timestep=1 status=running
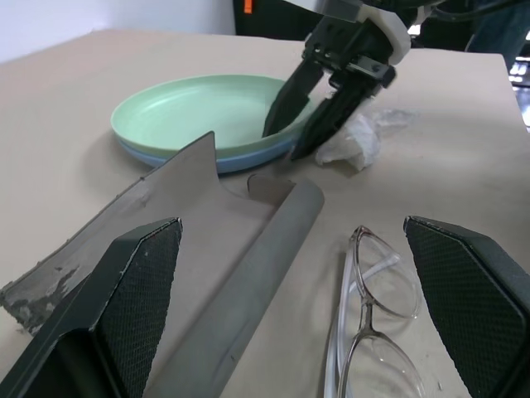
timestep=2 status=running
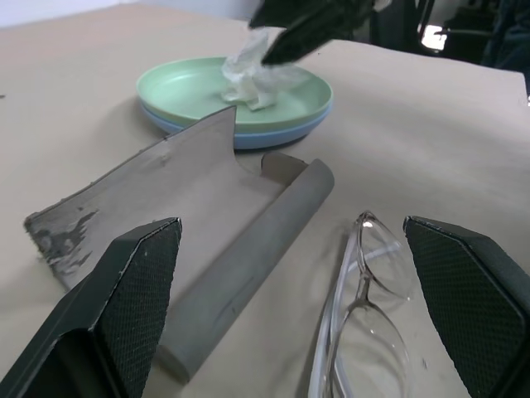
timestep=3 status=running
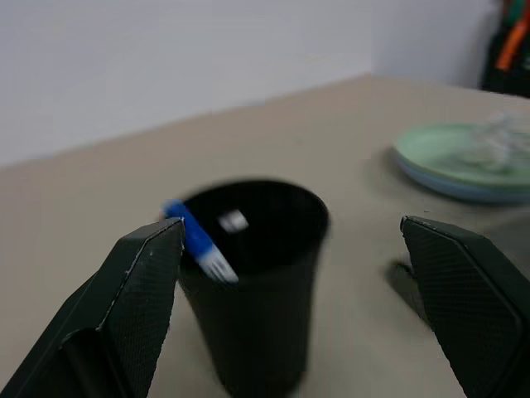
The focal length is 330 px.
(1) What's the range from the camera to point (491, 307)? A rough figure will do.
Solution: Along the camera's viewing axis, point (491, 307) is 6 cm out.
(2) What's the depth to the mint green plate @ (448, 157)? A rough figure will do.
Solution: The estimated depth of the mint green plate @ (448, 157) from the camera is 40 cm.
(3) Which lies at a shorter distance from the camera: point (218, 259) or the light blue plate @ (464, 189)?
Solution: Between point (218, 259) and the light blue plate @ (464, 189), the one that comes first in depth is point (218, 259).
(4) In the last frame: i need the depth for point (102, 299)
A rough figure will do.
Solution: The z-distance from the camera to point (102, 299) is 6 cm.
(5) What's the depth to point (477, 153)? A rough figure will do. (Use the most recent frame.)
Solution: From the lens, point (477, 153) is about 37 cm away.
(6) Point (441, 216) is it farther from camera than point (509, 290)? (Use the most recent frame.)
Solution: Yes.
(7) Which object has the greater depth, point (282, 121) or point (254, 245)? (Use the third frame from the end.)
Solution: Checking point (282, 121) against point (254, 245), the farther from the camera turns out to be point (282, 121).
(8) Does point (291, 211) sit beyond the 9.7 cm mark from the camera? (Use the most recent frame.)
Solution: Yes.
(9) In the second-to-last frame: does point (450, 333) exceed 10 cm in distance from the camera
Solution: No.
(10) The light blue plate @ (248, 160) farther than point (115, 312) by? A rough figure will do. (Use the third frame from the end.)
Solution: Taking point (115, 312) as the reference, the light blue plate @ (248, 160) is farther away by 21 cm.
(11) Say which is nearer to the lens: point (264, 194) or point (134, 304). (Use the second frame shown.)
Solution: Measured from the camera, the closer of point (264, 194) and point (134, 304) is point (134, 304).
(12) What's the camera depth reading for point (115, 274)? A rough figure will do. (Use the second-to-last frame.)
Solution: The depth of point (115, 274) is 6 cm.
